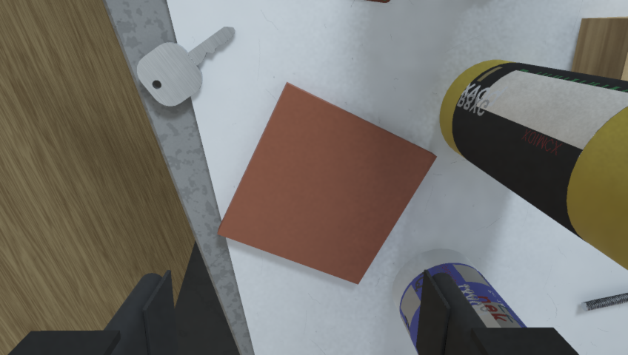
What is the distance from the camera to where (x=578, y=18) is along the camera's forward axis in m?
0.196

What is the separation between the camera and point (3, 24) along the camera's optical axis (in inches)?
21.45

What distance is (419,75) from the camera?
0.197 m

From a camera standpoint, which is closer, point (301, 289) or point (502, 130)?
point (502, 130)

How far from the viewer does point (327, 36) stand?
0.607ft

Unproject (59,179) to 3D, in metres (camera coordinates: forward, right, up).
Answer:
(0.585, -0.373, -0.003)

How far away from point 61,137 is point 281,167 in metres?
0.564

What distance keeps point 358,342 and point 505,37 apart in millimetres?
196

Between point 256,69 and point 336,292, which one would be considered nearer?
point 256,69

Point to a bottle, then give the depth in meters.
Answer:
(549, 143), 0.128 meters

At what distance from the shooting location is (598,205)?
10.9 centimetres

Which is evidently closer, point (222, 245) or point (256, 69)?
point (256, 69)

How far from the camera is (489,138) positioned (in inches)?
6.29

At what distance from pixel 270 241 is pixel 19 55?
56.5 centimetres

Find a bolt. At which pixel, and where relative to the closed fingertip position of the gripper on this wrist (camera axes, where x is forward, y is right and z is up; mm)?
[605,302], offset (155, 194, -47)

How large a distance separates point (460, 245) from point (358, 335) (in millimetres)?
85

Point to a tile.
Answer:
(323, 186)

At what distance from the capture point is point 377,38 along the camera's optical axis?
188 millimetres

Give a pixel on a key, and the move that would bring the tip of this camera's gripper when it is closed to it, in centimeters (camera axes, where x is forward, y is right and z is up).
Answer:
(178, 68), offset (7.5, -5.7, 8.4)

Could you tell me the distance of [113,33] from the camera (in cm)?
93.1

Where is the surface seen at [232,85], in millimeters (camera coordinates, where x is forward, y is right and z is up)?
(188, -38, 43)
